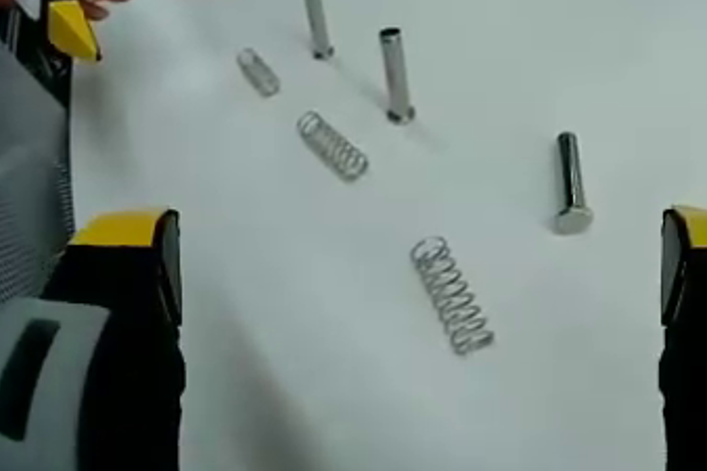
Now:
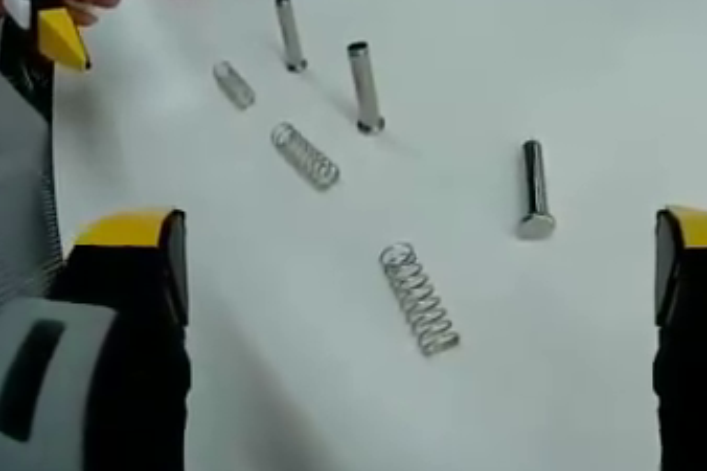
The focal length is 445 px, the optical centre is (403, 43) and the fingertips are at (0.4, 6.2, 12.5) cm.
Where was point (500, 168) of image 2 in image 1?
[535, 160]
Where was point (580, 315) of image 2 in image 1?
[615, 311]
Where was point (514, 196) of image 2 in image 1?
[549, 189]
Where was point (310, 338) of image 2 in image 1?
[337, 335]
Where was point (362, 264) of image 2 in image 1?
[392, 259]
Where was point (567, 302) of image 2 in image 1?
[602, 298]
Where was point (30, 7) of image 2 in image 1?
out of view
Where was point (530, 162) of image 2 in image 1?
[565, 154]
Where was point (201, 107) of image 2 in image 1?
[224, 95]
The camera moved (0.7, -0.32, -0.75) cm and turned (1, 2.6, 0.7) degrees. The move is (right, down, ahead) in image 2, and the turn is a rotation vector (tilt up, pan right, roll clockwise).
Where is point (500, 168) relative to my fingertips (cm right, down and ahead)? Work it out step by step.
Same point in image 1: (535, 160)
Lens distortion: too large to triangulate
Estimated depth ≈ 24.7 cm
Right of the camera ≈ 5.7 cm
Down from the camera ≈ 7.2 cm
Offset = (right, down, depth) − fingertips = (5.7, 7.2, 24.7) − (0.4, 6.2, 12.5) = (5.3, 1.0, 12.2) cm
Is that point where the fingertips would close? no
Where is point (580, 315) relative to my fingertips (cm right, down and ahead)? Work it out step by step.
Same point in image 1: (615, 311)
Lens distortion: too large to triangulate
Estimated depth ≈ 15.2 cm
Right of the camera ≈ 7.5 cm
Down from the camera ≈ 11.5 cm
Offset = (right, down, depth) − fingertips = (7.5, 11.5, 15.2) − (0.4, 6.2, 12.5) = (7.1, 5.3, 2.7) cm
Is that point where the fingertips would close? no
